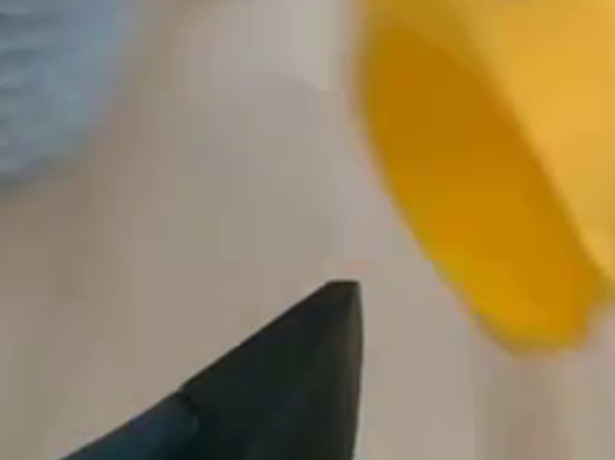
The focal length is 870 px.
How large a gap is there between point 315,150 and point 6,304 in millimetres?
163

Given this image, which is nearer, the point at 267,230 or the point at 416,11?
the point at 416,11

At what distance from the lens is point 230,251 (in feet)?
1.248

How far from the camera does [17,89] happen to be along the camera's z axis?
12.10 inches

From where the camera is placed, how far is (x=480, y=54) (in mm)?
152

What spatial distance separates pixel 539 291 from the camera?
0.167 m

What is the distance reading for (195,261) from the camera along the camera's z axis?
0.372m

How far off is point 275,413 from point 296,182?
342mm

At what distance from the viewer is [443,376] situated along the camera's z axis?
38.3 cm

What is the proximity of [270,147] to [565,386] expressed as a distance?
0.185m

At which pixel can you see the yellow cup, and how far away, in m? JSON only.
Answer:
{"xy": [541, 163], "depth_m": 0.155}

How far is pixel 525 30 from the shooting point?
0.161 m

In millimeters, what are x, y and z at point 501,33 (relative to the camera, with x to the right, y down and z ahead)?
(37, -38, 159)

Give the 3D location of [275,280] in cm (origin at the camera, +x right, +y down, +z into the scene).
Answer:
(-1.2, 2.2, 38.1)

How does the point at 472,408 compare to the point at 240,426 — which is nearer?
the point at 240,426

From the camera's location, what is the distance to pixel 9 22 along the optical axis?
276 mm

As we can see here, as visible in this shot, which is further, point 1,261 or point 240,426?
point 1,261
